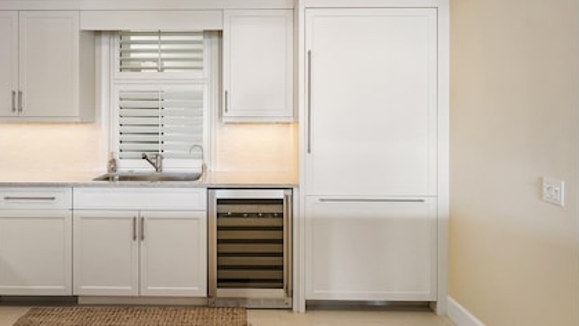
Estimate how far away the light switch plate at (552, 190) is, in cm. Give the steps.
Edges: (552, 178), (552, 204)
True span ≈ 13.1 cm
Apparent span = 204 - 178 = 26 px
Focal length ≈ 380 px
Distance = focal length * true span / apparent span = 380 * 13.1 / 26 = 191.5 cm
